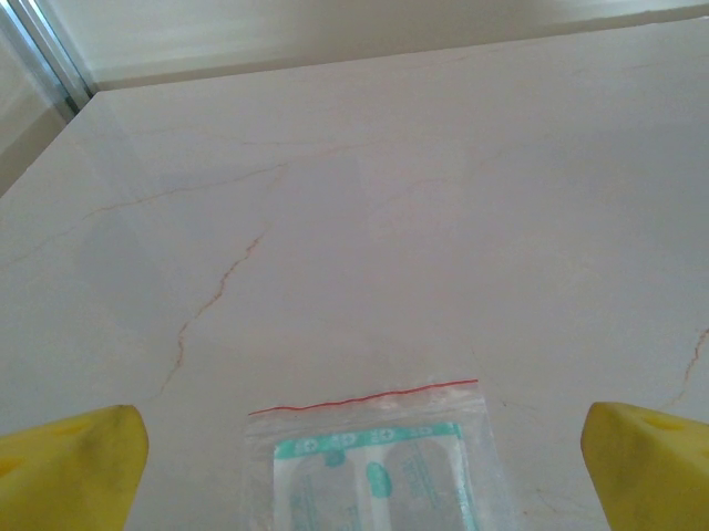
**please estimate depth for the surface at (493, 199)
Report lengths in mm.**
241 millimetres

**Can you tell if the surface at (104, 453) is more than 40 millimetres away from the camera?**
Yes

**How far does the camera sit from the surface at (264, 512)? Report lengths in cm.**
14.8 centimetres

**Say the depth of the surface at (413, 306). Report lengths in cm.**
20.0 centimetres

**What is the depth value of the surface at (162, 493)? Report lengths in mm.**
158 millimetres

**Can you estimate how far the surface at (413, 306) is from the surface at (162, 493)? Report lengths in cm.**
12.4 centimetres

